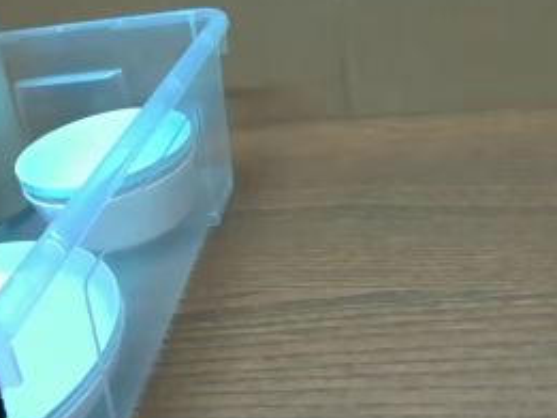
Which is more close to camera, the point at (240,340) or the point at (201,242)?
Answer:
The point at (240,340) sits closer.
Which one is less deep in the scene, the point at (489,18) or the point at (80,412)?
Answer:
I'd say the point at (80,412).
Could you tell me how far apart the point at (141,399) and the point at (80,412) really are?
Answer:
Roughly 8.0 cm.
For the point at (444,222) and the point at (141,399), which is farther from the camera?
Answer:
The point at (444,222).
Find the depth of the point at (167,414).
Answer:
Looks like 35.7 cm.
Next, the distance between the point at (489,18) and the point at (444,222).
Answer:
Straight line: 20.3 cm.
